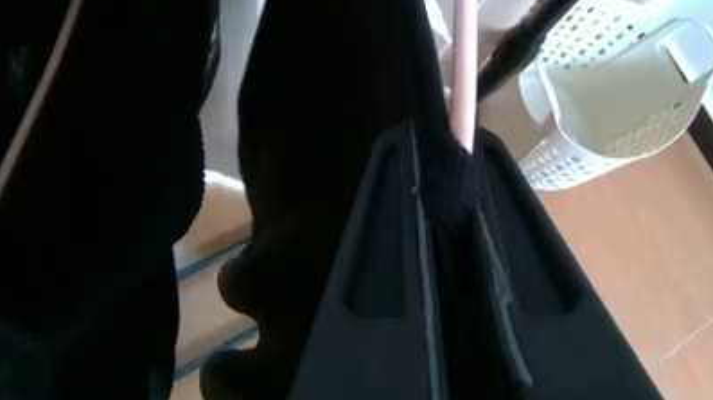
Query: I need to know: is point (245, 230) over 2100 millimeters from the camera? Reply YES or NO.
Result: NO
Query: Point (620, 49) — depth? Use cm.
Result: 122.7 centimeters
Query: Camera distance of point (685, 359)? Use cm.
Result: 132.8 centimeters
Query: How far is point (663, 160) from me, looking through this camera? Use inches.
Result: 57.0 inches
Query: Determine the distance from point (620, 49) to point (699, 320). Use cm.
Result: 68.3 centimeters
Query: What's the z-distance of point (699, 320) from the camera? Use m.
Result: 1.361 meters
